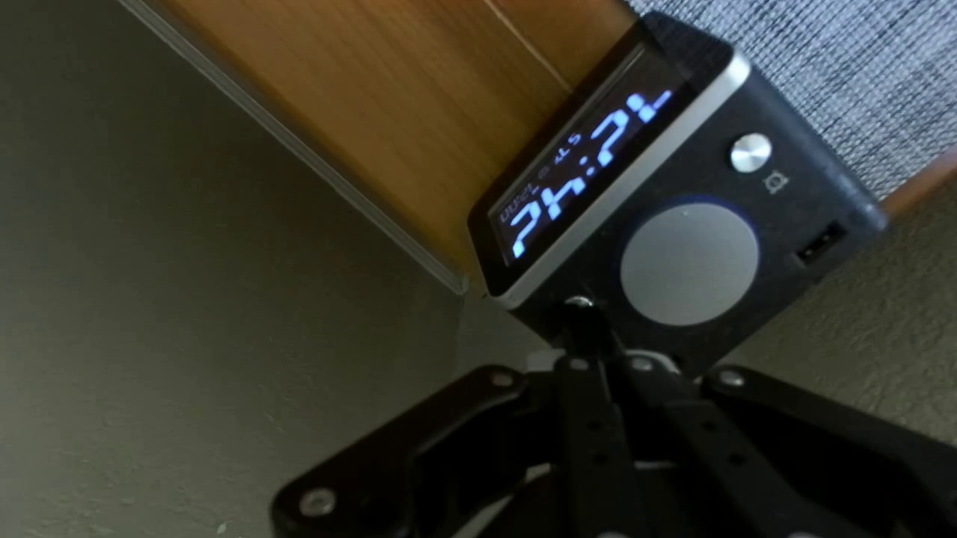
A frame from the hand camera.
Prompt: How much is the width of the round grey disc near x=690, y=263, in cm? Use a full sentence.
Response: The real width of the round grey disc near x=690, y=263 is roughly 4.0 cm.

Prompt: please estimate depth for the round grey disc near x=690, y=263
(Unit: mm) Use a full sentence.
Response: Measured from the camera, the round grey disc near x=690, y=263 is 159 mm away.

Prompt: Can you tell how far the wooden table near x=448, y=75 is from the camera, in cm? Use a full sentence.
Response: The wooden table near x=448, y=75 appears at a camera distance of 20.4 cm.

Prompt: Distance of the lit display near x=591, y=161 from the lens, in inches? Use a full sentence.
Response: The z-distance from the camera to the lit display near x=591, y=161 is 6.8 in.

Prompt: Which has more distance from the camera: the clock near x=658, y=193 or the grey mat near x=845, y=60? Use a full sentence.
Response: Ranking the grey mat near x=845, y=60 and the clock near x=658, y=193 by depth, the farther comes out as the grey mat.

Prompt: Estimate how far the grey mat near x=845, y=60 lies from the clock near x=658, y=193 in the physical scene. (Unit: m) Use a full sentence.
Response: As the crow flies, the clock near x=658, y=193 to the grey mat near x=845, y=60 is 0.107 m.

